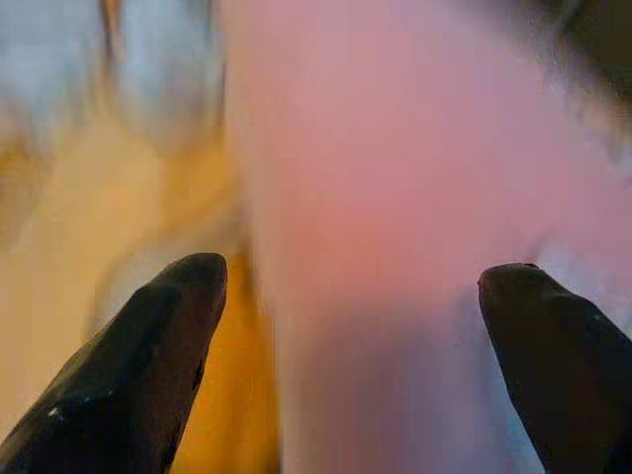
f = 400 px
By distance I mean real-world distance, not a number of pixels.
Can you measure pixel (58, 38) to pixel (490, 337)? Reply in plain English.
The distance is about 40.7 cm.
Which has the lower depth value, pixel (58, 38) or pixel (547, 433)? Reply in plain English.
Pixel (547, 433), by the look of it.
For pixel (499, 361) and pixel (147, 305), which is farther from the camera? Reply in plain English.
Pixel (499, 361) is more distant.
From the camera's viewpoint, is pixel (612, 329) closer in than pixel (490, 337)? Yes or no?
Yes
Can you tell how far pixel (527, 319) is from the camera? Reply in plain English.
Pixel (527, 319) sits about 8.0 cm away.
